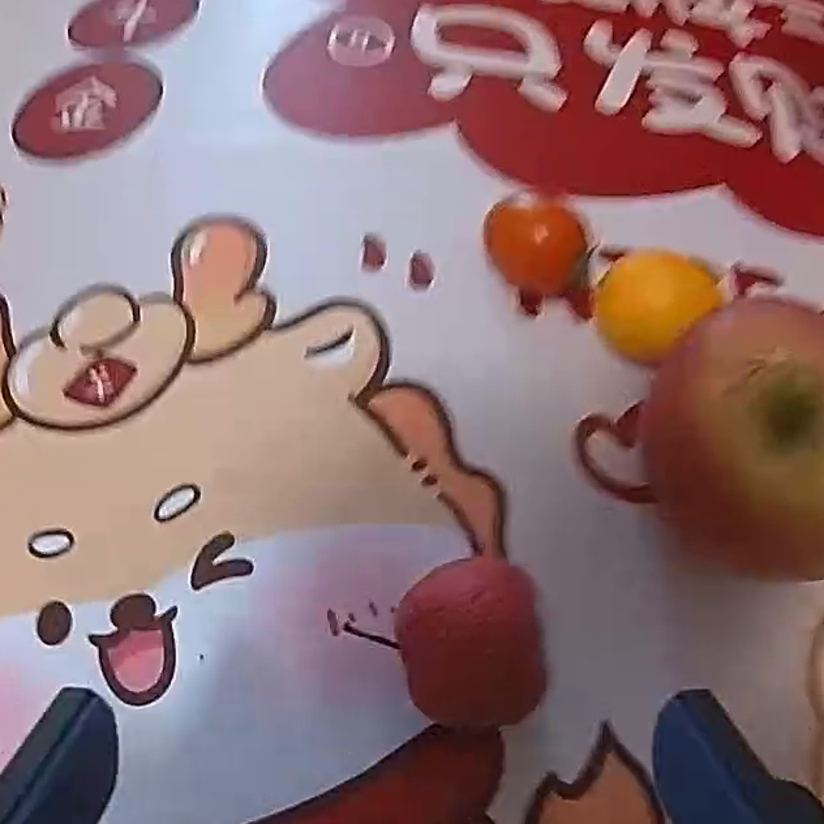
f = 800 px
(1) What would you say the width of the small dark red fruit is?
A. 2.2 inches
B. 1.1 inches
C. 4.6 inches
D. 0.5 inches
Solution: B.
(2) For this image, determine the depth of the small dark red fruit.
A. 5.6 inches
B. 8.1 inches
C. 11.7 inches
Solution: A.
